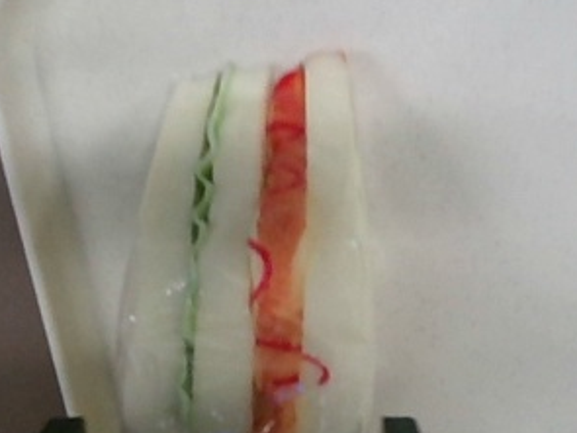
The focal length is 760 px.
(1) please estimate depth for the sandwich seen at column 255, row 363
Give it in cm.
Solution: 15.9
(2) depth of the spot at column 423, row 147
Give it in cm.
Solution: 20.3
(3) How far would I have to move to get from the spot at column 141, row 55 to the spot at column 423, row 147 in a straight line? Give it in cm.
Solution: 8.0
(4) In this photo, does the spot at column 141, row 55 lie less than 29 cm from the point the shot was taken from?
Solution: Yes.
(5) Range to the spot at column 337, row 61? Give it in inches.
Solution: 7.9
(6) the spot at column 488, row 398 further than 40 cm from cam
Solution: No.
